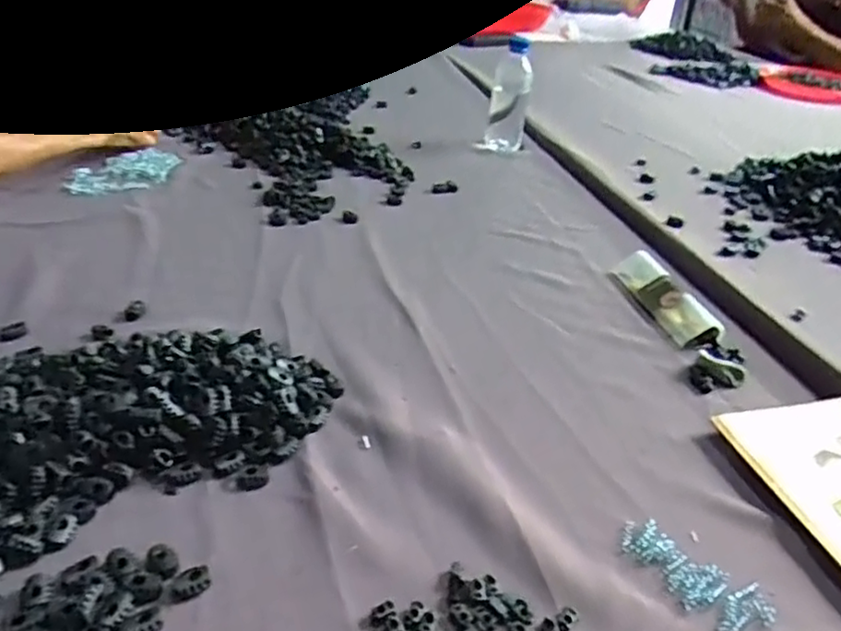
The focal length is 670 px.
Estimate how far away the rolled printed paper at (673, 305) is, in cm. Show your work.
Opposite edges: (625, 257), (712, 344)
Actual span ≈ 13.0 cm
Span in the image = √((712 − 625)² + (344 − 257)²) = 123 px
Depth = focal length × actual span / span in the image = 670 × 13.0 / 123 = 70.8 cm
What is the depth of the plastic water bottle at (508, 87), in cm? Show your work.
Opposite edges: (525, 37), (496, 152)
Actual span ≈ 18.8 cm
Span in the image = √((525 − 496)² + (152 − 37)²) = 119 px
Depth = focal length × actual span / span in the image = 670 × 18.8 / 119 = 105.8 cm
